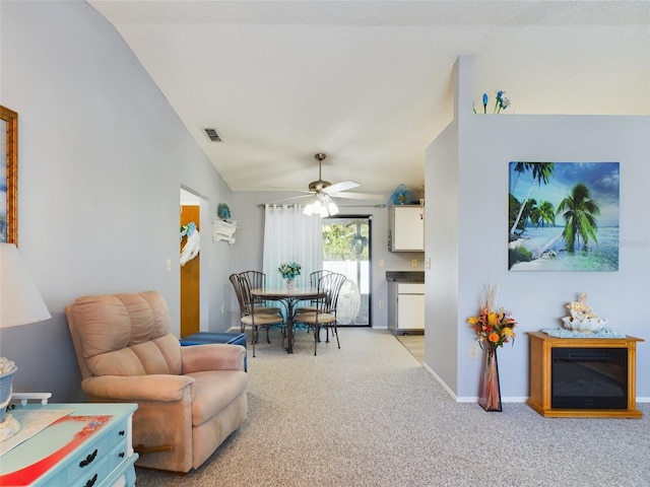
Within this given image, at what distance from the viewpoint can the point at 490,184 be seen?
3.05m

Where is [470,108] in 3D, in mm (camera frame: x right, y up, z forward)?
(1243, 1156, 3059)

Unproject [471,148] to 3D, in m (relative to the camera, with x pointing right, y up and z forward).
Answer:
(1.25, 0.81, 3.05)

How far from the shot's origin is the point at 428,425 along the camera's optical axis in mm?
2576

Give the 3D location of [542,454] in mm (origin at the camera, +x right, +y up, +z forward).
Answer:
(1340, -1296, 2205)

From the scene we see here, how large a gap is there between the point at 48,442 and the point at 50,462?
0.15 meters

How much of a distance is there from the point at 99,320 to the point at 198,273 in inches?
113

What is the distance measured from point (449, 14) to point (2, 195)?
2998 mm

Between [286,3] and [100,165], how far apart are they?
174 centimetres

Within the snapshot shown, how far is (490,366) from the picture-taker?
2.87m

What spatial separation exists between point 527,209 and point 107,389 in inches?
128

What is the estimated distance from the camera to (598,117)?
3.05 metres

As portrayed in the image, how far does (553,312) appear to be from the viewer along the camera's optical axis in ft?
9.96

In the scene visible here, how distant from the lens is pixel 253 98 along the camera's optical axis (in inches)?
139

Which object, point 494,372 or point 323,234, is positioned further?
point 323,234

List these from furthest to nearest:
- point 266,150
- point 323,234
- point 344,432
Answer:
point 323,234 > point 266,150 > point 344,432

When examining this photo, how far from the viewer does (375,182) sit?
18.8 ft

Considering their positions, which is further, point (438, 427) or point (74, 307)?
point (438, 427)

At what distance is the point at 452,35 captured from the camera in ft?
9.30

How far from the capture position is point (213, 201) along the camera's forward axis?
16.7 ft

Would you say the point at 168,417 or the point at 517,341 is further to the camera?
the point at 517,341

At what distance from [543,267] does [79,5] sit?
3.90 m

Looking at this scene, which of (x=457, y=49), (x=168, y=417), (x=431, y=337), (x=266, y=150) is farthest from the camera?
(x=266, y=150)
